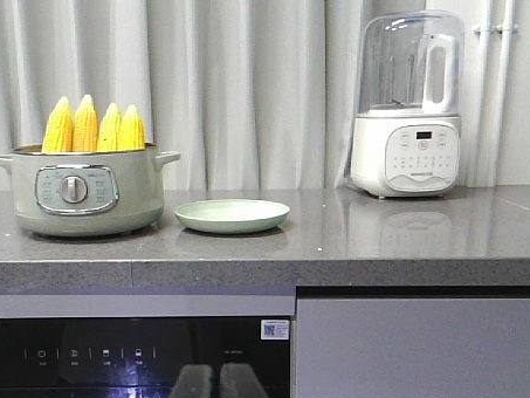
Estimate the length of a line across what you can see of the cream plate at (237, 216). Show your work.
Actual size ≈ 17.5 cm
Opposite edges: (177, 216), (286, 216)
Size in pixels = 286 − 177 = 109 px
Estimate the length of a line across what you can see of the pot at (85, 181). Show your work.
Actual size ≈ 12.4 cm
Opposite edges: (85, 152), (86, 235)
Size in pixels = √((86 − 85)² + (235 − 152)²) = 83 px
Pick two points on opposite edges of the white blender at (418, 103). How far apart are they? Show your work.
Actual size ≈ 21.4 cm
Opposite edges: (357, 102), (457, 105)
Size in pixels = √((457 − 357)² + (105 − 102)²) = 100 px
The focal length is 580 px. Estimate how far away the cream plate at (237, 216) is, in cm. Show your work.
Distance = focal length × actual size / size in pixels = 580 × 17.5 / 109 = 93.1 cm
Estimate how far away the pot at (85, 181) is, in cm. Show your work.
Distance = focal length × actual size / size in pixels = 580 × 12.4 / 83 = 86.7 cm
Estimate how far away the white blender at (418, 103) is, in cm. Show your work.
Distance = focal length × actual size / size in pixels = 580 × 21.4 / 100 = 124.1 cm
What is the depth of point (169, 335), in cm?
83.3
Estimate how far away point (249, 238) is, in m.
0.900
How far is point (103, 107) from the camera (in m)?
1.362
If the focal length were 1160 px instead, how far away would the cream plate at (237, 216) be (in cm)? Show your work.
Distance = focal length × actual size / size in pixels = 1160 × 17.5 / 109 = 186.2 cm
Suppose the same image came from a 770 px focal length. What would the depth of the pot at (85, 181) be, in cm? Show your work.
Distance = focal length × actual size / size in pixels = 770 × 12.4 / 83 = 115.0 cm
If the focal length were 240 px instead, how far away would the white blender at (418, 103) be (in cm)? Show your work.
Distance = focal length × actual size / size in pixels = 240 × 21.4 / 100 = 51.4 cm
